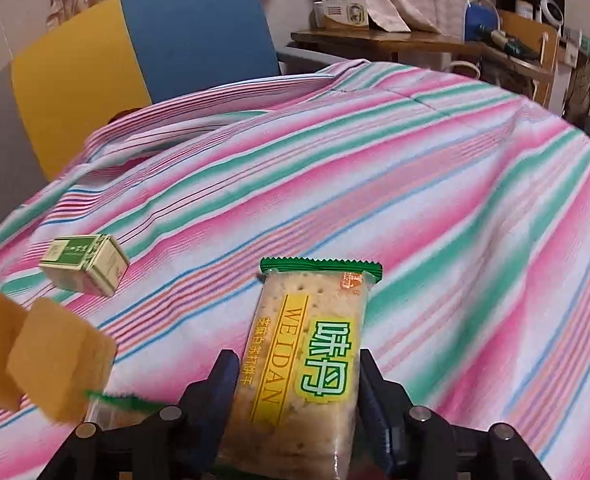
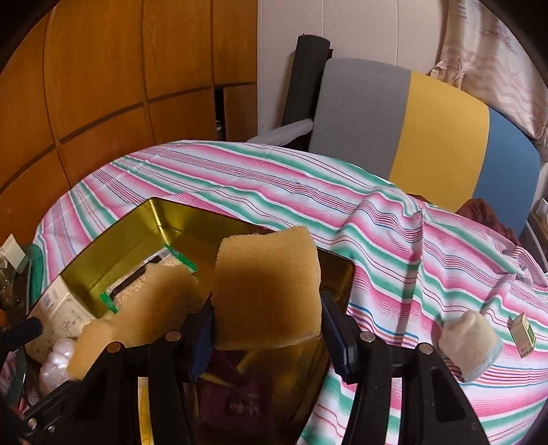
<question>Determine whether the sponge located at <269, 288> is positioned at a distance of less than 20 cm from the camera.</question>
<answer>Yep.</answer>
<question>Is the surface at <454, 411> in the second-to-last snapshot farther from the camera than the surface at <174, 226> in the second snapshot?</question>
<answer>Nope.</answer>
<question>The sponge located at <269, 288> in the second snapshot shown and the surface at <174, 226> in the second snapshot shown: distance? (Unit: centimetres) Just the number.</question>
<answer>22.5</answer>
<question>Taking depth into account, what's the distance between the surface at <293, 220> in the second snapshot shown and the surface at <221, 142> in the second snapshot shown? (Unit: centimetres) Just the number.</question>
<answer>33.7</answer>
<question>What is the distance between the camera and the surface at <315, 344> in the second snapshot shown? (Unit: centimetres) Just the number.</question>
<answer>16.4</answer>
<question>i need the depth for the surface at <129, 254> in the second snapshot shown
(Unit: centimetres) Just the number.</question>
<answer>24.5</answer>
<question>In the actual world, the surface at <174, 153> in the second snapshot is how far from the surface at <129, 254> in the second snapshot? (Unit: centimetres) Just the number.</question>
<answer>37.4</answer>
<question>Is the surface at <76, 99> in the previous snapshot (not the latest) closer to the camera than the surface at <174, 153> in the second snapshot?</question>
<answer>Nope.</answer>
